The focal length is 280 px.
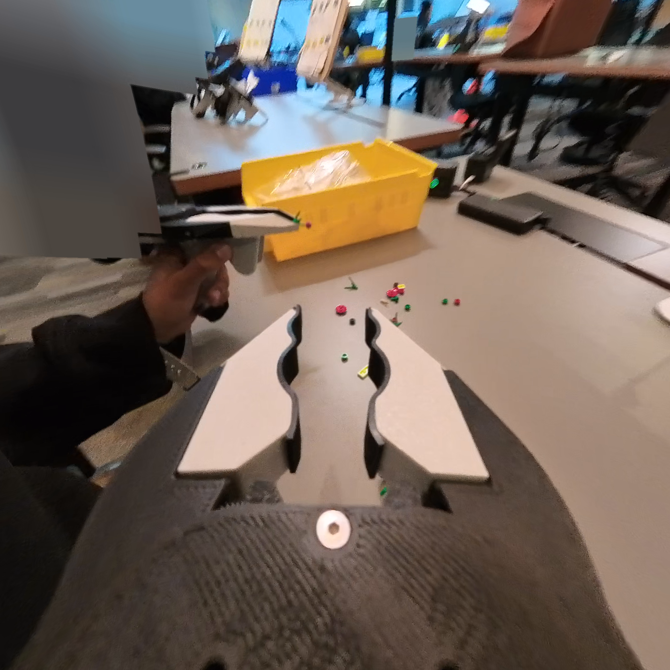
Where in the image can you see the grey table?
(526, 362)

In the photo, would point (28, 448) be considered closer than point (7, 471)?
No

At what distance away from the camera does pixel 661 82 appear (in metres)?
1.161

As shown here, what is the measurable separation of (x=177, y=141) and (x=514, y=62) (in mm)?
1943

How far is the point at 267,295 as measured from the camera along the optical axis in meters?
0.407

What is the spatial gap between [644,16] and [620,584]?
4.367m

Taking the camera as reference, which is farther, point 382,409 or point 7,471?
point 7,471

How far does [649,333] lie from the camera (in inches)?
12.32

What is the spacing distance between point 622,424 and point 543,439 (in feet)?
0.238

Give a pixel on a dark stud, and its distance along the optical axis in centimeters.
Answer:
(351, 321), 35.4 centimeters

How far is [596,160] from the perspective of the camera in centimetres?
215.7

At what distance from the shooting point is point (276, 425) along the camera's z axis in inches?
2.89

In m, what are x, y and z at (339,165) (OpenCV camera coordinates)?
(0.007, -0.309, 0.513)

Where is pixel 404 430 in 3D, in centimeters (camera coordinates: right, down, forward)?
(1.8, 2.5, 7.2)

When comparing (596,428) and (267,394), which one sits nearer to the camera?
(267,394)

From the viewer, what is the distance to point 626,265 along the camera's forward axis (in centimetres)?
40.3

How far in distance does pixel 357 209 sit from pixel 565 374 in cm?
34.7

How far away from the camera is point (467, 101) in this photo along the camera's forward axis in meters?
2.463

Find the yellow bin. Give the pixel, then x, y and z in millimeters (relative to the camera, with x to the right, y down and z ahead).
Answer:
[344,214], at (15, -189, 440)

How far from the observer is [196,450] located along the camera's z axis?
0.220 ft
